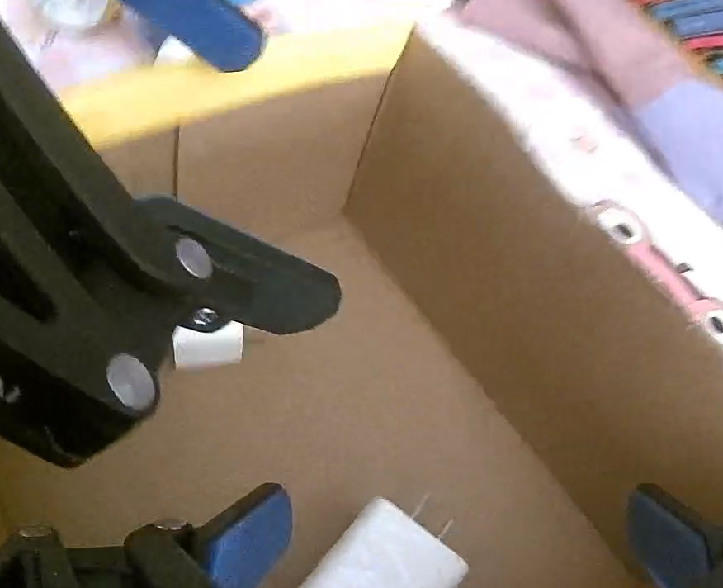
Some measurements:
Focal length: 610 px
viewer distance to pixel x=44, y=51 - 345 millimeters
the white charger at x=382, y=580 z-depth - 184 millimeters
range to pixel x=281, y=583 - 202 millimeters
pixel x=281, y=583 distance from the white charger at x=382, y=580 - 42 millimeters
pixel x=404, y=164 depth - 256 millimeters
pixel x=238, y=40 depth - 179 millimeters
